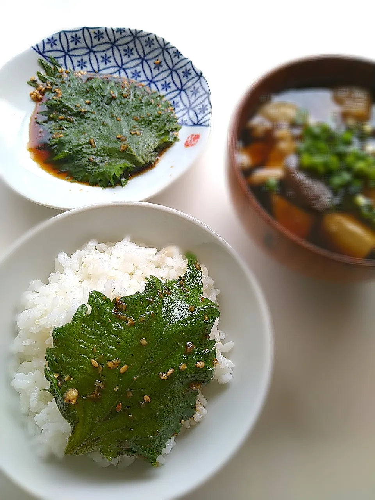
### how wide the marinated shiso leaf on rice @ [133, 366] is (centimeters)? Answer in JSON.
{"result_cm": 6.7}

### Tell me how long the marinated shiso leaf on rice @ [133, 366] is, end to end. (in centimeters) Answer in JSON.
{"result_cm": 9.8}

### What depth would a depth sensor at the camera report for the marinated shiso leaf on rice @ [133, 366] (centimeters)? Answer in JSON.
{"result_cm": 27.2}

